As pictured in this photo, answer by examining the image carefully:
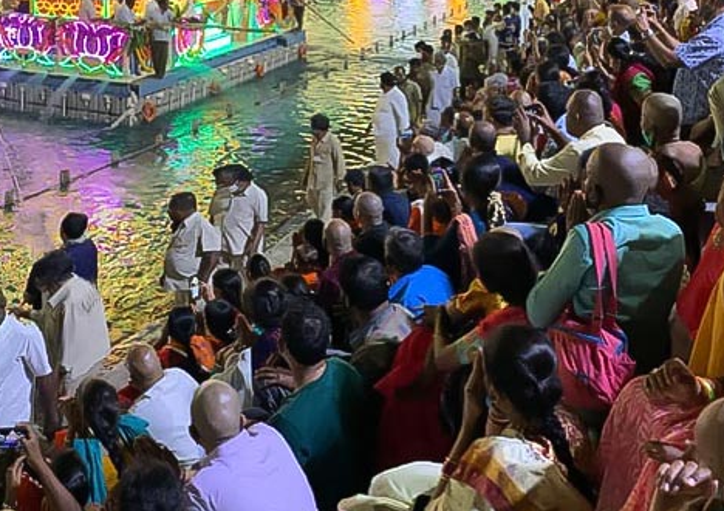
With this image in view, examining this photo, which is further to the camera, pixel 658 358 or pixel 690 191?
pixel 690 191

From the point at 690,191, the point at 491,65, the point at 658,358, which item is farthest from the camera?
the point at 491,65

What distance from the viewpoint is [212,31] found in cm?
1939

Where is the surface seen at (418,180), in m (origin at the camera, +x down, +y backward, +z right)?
(-0.45, -7.42, 0.33)

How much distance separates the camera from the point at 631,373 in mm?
3792

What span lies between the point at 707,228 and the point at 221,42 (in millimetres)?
15486

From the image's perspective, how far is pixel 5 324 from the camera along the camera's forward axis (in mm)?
5513

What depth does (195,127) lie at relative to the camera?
15.7 metres

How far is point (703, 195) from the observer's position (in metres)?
5.14

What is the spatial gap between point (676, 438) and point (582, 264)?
0.97 meters

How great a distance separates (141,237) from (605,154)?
736cm

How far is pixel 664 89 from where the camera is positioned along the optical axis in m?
7.44

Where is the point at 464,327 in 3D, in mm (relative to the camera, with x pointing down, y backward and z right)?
(240, -4218, 341)

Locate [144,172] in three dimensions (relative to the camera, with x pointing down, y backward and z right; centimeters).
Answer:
(-90, -1308, -236)

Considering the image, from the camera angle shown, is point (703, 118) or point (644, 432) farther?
point (703, 118)

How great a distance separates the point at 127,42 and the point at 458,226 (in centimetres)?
1198

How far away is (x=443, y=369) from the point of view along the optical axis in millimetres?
4005

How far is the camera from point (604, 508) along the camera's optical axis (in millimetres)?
2989

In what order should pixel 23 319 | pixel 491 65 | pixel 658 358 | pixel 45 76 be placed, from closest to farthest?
pixel 658 358 < pixel 23 319 < pixel 491 65 < pixel 45 76

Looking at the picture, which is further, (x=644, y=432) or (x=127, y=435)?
(x=127, y=435)

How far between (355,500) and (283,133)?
40.6ft

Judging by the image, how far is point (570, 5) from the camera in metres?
16.5

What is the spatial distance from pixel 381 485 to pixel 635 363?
97cm
